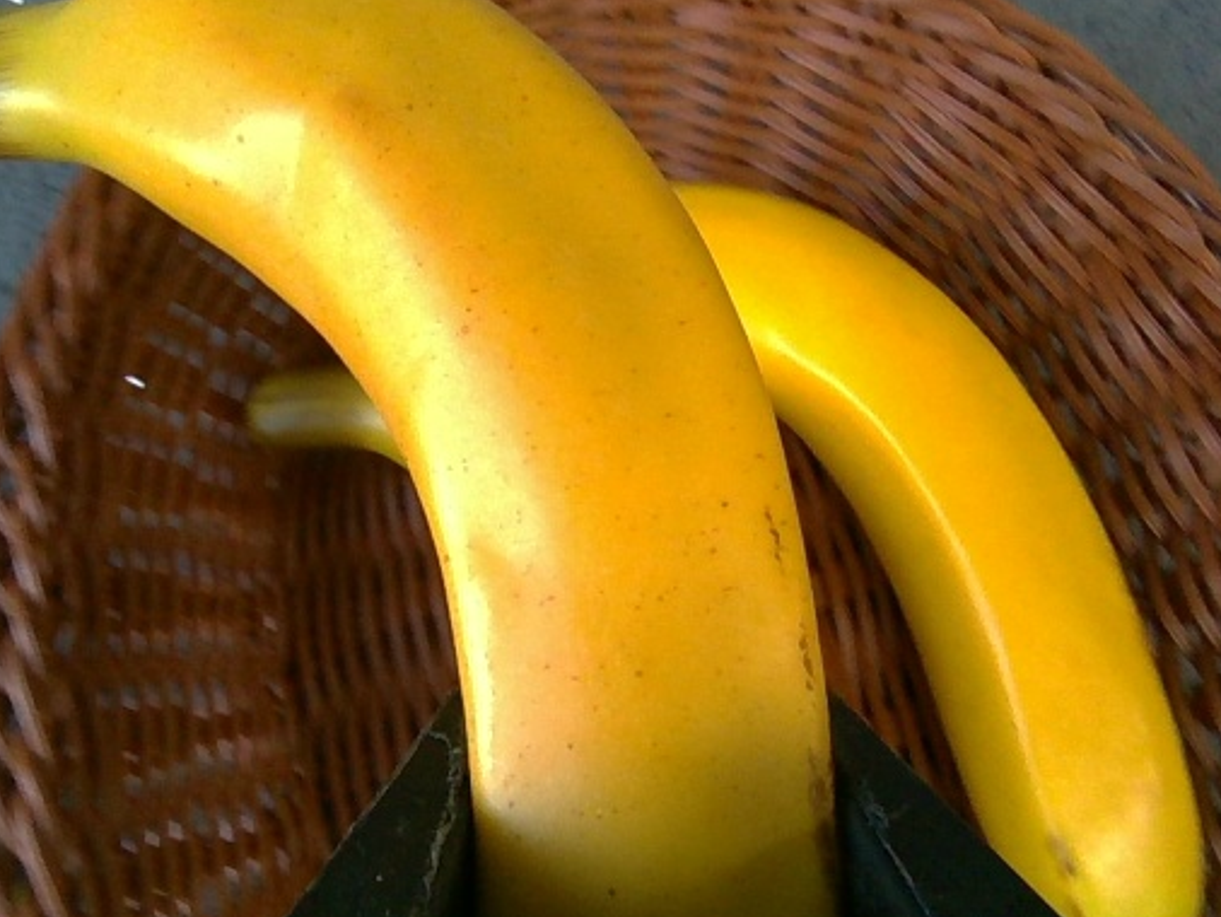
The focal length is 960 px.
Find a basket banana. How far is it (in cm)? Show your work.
Position in the image: (954, 515)
Endpoints: (898, 596), (1089, 502)
Apparent size = sqrt((1089 - 898)**2 + (596 - 502)**2) = 213 px
Physical size ~ 3.8 cm
Distance from the camera = focal length * physical size / apparent size = 960 * 3.8 / 213 = 17.1 cm
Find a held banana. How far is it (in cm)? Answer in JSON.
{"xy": [515, 392], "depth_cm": 8.1}
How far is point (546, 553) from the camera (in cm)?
8.0
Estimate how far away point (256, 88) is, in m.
0.09
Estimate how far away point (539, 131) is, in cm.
8.6
